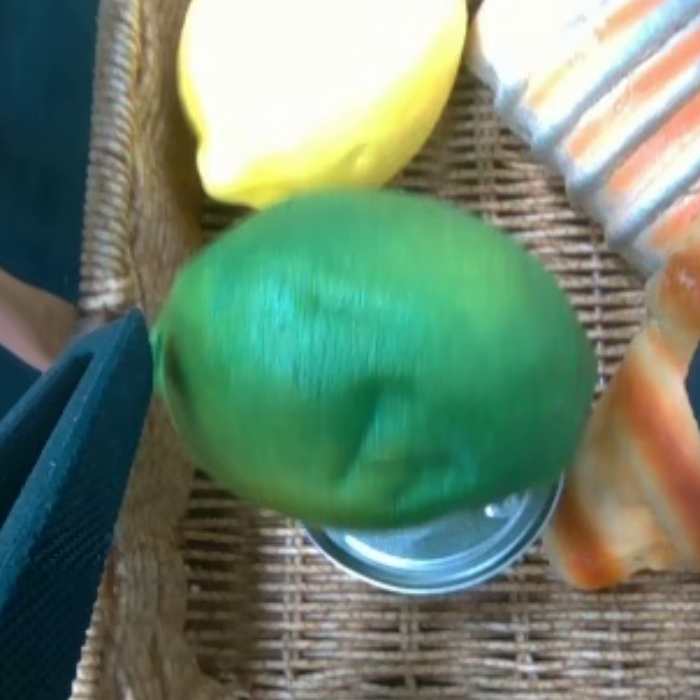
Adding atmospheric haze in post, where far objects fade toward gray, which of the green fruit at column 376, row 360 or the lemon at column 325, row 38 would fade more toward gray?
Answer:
the lemon
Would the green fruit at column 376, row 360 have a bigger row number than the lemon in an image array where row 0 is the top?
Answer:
yes
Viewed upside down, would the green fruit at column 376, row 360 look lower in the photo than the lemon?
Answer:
no
